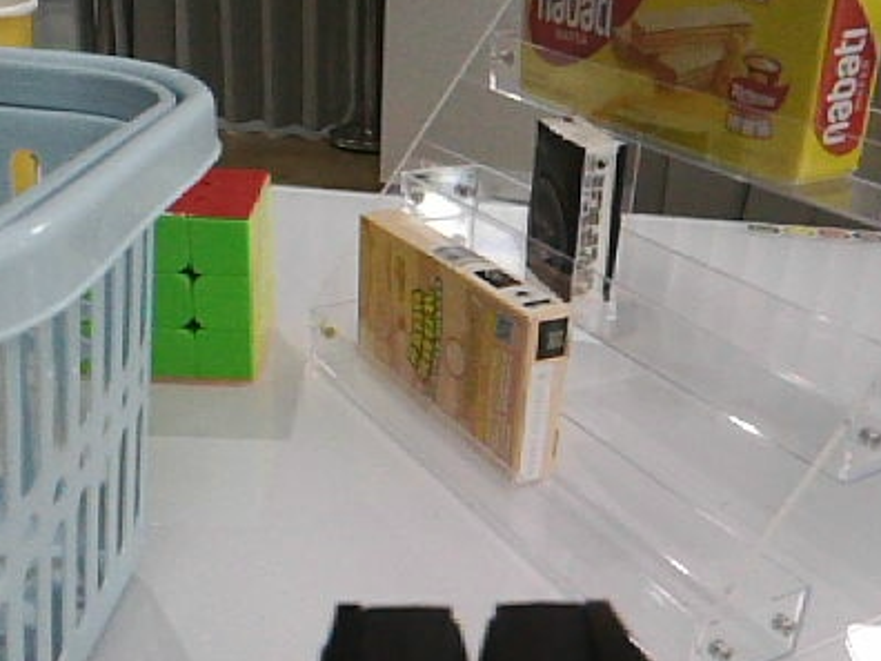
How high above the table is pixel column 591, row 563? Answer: About 0.0 cm.
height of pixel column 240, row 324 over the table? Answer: About 3.4 cm.
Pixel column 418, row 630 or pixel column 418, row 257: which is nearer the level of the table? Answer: Pixel column 418, row 257.
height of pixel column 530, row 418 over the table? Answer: About 3.8 cm.
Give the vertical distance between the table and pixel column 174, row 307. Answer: About 4.2 cm.
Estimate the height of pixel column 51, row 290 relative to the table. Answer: About 17.3 cm.
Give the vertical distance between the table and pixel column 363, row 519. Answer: About 0.0 cm.
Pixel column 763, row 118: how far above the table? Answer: About 16.7 cm.
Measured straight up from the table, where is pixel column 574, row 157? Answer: About 14.1 cm.
